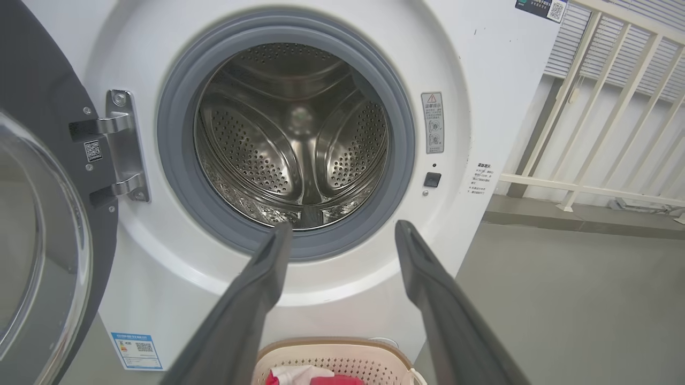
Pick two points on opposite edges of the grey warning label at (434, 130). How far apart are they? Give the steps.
Real size ≈ 8.3 cm
Edge pixels: (431, 92), (436, 153)
Size in pixels = √((436 − 431)² + (153 − 92)²) = 61 px
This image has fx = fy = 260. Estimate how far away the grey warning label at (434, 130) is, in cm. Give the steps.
Distance from the camera = focal length × real size ÷ size in pixels = 260 × 8.3 ÷ 61 = 35.4 cm
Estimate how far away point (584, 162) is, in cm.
129.3
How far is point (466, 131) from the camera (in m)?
0.343
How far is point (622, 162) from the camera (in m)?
1.282
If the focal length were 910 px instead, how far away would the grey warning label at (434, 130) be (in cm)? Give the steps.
Distance from the camera = focal length × real size ÷ size in pixels = 910 × 8.3 ÷ 61 = 123.8 cm
